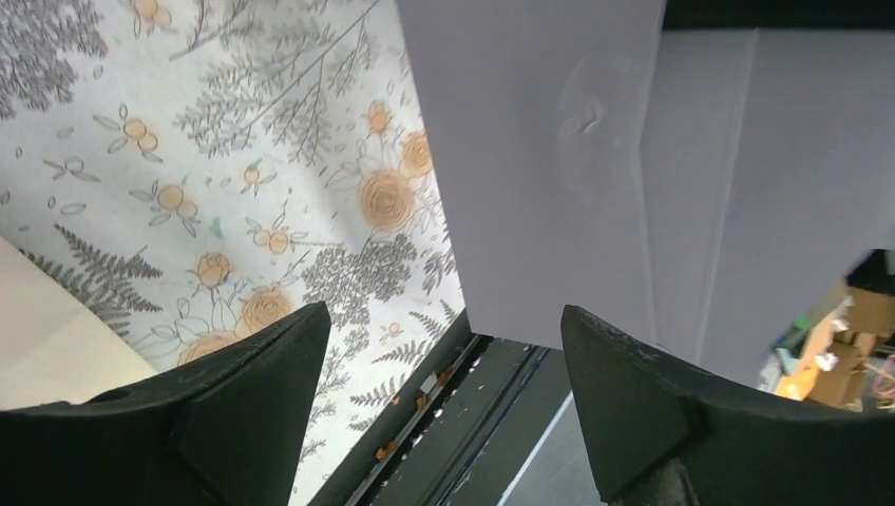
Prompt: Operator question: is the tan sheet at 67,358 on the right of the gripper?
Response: No

